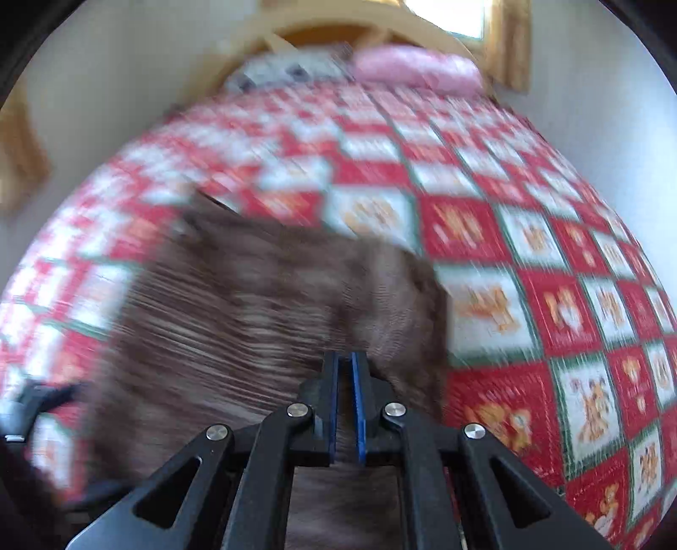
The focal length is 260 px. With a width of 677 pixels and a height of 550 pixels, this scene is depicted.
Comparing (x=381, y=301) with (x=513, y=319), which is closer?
(x=381, y=301)

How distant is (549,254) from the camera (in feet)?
0.689

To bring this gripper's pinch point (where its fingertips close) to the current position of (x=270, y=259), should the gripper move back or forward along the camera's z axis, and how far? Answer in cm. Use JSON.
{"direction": "forward", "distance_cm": 3.3}

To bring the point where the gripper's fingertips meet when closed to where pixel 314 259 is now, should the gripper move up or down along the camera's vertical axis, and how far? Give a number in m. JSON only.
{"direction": "up", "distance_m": 0.056}

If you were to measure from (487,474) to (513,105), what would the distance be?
1.805 meters

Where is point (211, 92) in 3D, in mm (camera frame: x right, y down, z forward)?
(-791, -1219, 1094)

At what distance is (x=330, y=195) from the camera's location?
0.849 feet

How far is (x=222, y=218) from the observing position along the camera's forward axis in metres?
0.182

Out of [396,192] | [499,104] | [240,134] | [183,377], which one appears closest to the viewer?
[183,377]

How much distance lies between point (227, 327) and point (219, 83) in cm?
170.6

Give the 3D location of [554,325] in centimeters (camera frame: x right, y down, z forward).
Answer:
(17.7, 2.9, 15.9)

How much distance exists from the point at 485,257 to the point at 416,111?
520mm

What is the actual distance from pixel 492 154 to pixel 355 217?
0.346 meters

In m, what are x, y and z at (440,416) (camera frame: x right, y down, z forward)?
(0.055, 0.070, 0.124)

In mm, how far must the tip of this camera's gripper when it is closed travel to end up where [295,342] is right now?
26

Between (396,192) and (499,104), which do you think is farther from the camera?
(499,104)

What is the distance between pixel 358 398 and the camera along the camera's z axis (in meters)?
0.081

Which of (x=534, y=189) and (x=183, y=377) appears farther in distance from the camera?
(x=534, y=189)

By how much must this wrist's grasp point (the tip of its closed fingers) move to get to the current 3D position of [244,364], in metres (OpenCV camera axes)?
(-0.051, 0.001, -0.004)

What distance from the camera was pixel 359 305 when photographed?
0.138 metres

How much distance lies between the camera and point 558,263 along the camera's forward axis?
202mm

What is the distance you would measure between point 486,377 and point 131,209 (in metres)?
0.463

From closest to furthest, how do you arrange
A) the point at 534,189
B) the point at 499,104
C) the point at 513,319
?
1. the point at 513,319
2. the point at 534,189
3. the point at 499,104

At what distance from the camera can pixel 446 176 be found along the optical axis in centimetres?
29.4

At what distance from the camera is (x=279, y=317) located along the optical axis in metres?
0.138

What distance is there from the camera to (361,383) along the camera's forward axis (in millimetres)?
89

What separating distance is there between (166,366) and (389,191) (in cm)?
25.7
